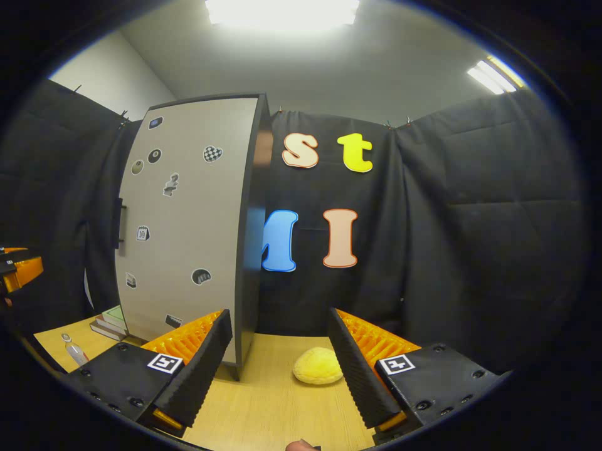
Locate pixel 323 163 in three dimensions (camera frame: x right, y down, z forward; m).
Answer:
(0.121, -0.366, 1.003)

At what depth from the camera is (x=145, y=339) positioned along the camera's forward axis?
35.6 centimetres

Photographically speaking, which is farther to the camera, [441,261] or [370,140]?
[370,140]

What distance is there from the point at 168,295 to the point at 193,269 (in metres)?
0.11

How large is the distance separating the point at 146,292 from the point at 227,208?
1.094ft

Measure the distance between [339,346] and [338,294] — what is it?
0.88 m

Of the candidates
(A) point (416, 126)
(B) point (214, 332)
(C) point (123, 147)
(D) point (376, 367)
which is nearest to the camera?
(D) point (376, 367)

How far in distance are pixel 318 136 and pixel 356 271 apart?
851mm

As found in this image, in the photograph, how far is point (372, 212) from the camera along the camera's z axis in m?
0.96

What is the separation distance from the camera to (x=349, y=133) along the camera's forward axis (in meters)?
1.06

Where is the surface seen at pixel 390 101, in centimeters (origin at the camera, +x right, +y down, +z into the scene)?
(96.8, -144.8, 153.5)

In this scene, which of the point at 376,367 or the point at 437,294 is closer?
the point at 376,367

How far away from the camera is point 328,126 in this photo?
1060mm

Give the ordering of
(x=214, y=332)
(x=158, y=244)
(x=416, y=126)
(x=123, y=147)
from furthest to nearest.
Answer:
(x=416, y=126)
(x=123, y=147)
(x=158, y=244)
(x=214, y=332)

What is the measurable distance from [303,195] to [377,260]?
0.51 meters

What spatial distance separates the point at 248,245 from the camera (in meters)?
0.46

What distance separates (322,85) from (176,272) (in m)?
2.04

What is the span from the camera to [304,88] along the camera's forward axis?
58.96 inches

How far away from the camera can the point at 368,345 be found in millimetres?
88

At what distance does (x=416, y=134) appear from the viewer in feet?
2.89

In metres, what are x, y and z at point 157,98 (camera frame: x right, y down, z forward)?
(-1.633, -1.749, 1.426)

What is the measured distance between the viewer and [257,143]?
1.479 ft

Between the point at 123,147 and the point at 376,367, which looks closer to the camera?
the point at 376,367
